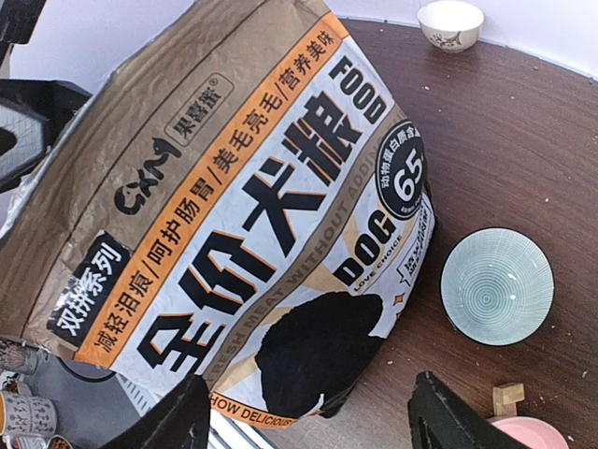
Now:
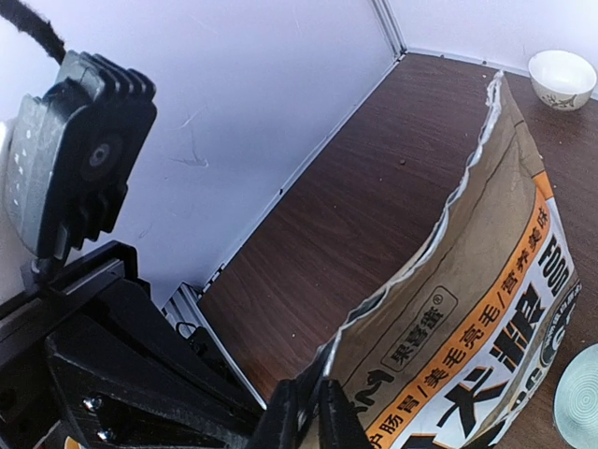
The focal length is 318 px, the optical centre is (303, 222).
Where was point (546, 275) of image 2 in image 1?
[347, 92]
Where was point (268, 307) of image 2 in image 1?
hidden
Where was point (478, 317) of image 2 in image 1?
[259, 103]
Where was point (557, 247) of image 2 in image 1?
[354, 69]
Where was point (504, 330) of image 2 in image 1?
[295, 125]
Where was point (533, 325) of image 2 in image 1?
[345, 143]
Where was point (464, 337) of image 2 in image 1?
[247, 120]
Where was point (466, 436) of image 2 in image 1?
[286, 254]
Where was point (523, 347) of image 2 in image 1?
[336, 161]
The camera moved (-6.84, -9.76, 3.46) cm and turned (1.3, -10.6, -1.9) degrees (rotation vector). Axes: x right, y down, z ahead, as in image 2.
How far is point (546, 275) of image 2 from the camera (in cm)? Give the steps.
Same point in image 1: (347, 92)
Lens distortion: too large to triangulate
Estimated depth ≈ 13.0 cm
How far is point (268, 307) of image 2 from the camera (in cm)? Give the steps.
Same point in image 1: hidden, so can't triangulate
Estimated depth ≈ 48.3 cm
